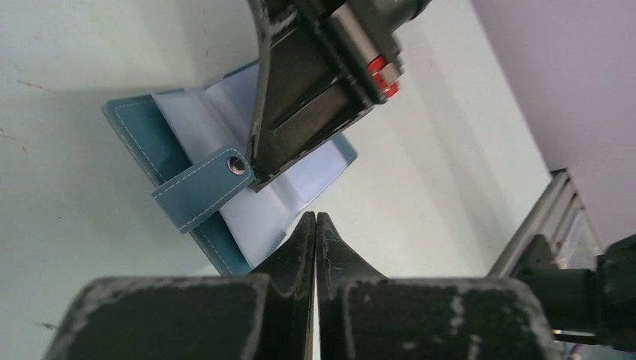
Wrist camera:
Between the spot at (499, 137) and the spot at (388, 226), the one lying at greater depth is the spot at (499, 137).
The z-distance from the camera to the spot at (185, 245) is 18 centimeters.
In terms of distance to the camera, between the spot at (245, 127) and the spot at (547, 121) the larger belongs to the spot at (547, 121).
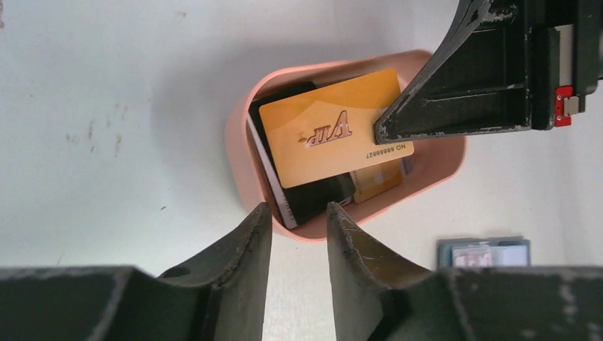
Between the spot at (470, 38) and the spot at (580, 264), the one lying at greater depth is the spot at (580, 264).
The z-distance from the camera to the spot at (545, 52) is 16 centimeters.
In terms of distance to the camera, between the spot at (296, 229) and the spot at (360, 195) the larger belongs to the spot at (360, 195).
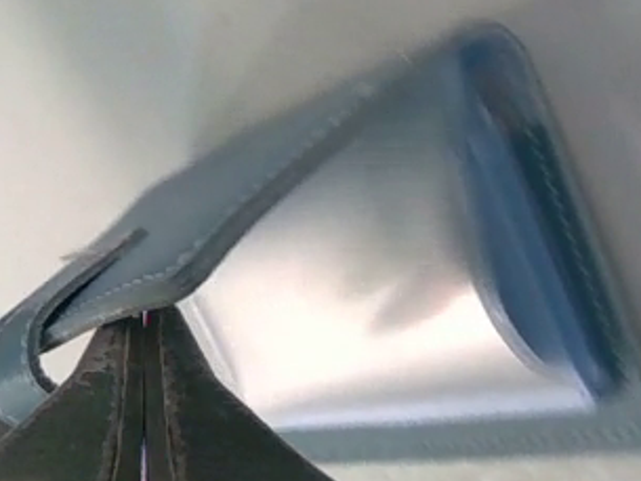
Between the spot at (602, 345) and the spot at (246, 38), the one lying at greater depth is the spot at (246, 38).
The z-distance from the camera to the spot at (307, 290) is 22 centimeters.
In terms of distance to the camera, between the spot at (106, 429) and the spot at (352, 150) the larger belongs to the spot at (352, 150).
